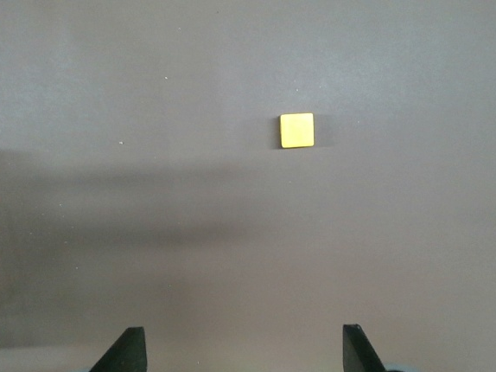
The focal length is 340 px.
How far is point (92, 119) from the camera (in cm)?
56.0
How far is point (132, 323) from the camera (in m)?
0.662
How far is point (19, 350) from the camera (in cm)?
68.3
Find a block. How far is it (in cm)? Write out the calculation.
Position in the image: (295, 125)
Endpoints: (296, 113), (297, 146)
Size in pixels = √((297 - 296)² + (146 - 113)²) = 33 px
Real size ≈ 5.0 cm
Depth = focal length · real size / size in pixels = 340 · 5.0 / 33 = 51.5 cm
